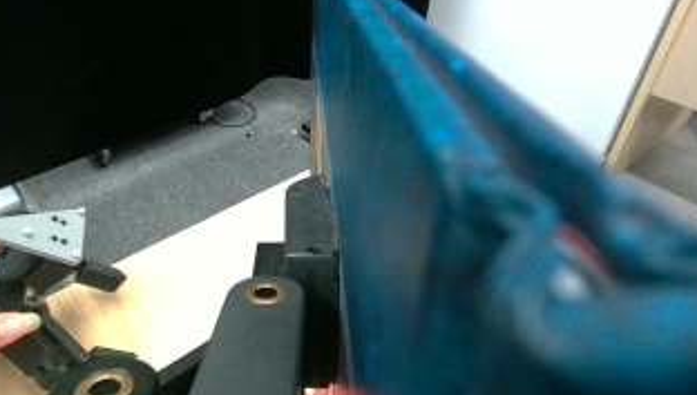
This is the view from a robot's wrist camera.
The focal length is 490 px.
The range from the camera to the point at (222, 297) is 45 centimeters.
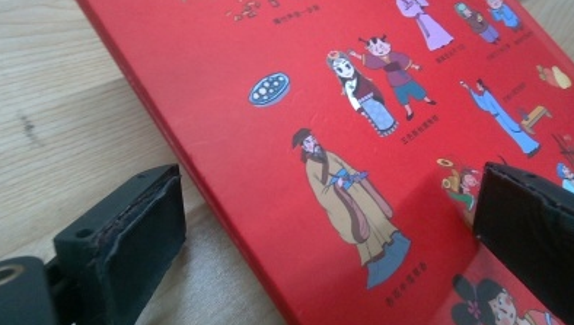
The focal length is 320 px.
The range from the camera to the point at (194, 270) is 10 centimeters.
